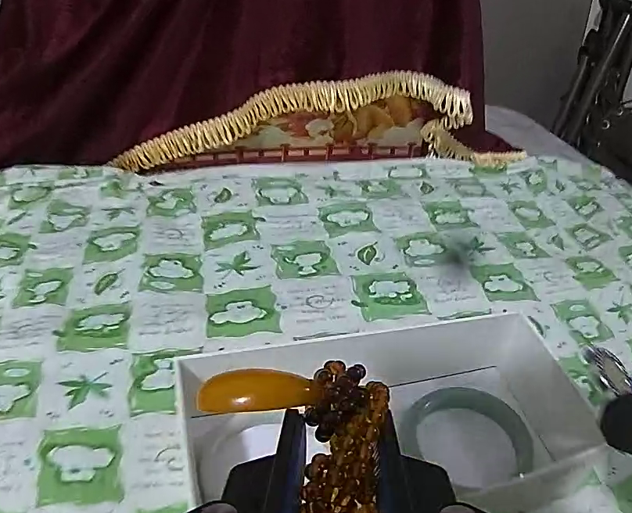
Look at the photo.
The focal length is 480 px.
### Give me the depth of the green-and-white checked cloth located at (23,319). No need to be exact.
Roughly 27 cm.

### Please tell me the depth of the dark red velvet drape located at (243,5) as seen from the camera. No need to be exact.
The camera is 38 cm from the dark red velvet drape located at (243,5).

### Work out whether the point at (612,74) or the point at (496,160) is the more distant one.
I think the point at (612,74).

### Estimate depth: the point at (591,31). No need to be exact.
The point at (591,31) sits about 70 cm away.

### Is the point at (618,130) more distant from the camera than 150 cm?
No

